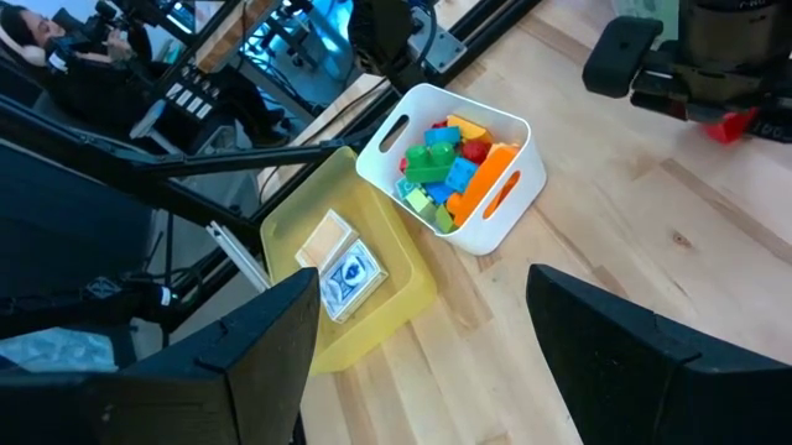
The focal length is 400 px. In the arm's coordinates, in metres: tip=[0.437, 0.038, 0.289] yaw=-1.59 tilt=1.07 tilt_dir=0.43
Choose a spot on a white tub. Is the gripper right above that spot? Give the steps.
White tub: pixel (501, 210)
Where the gripper would land: (648, 402)
Error right in the image ≈ -0.070 m
Error up in the image ≈ 0.177 m
Image right, in the arm's axes = (cos(yaw), sin(yaw)) = (cos(-1.59), sin(-1.59)) = (-0.019, -1.000)
Image up, in the arm's axes = (-sin(yaw), cos(yaw)) = (1.000, -0.019)
Move = error right × image right + error up × image up = -0.070 × (-0.019, -1.000) + 0.177 × (1.000, -0.019) = (0.178, 0.067) m
Goal = tip + move = (0.437, 0.038) + (0.178, 0.067) = (0.615, 0.105) m
Length of the move = √(0.178² + 0.067²) = 0.190 m
Lined up (within 0.02 m)? 0.190 ≥ 0.02, so no
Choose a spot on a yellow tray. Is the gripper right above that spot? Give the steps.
Yellow tray: pixel (408, 291)
Where the gripper would land: (648, 402)
Error right in the image ≈ -0.174 m
Error up in the image ≈ 0.112 m
Image right, in the arm's axes = (cos(yaw), sin(yaw)) = (cos(-1.59), sin(-1.59)) = (-0.019, -1.000)
Image up, in the arm's axes = (-sin(yaw), cos(yaw)) = (1.000, -0.019)
Move = error right × image right + error up × image up = -0.174 × (-0.019, -1.000) + 0.112 × (1.000, -0.019) = (0.115, 0.172) m
Goal = tip + move = (0.437, 0.038) + (0.115, 0.172) = (0.552, 0.210) m
Length of the move = √(0.115² + 0.172²) = 0.207 m
Lined up (within 0.02 m)? 0.207 ≥ 0.02, so no
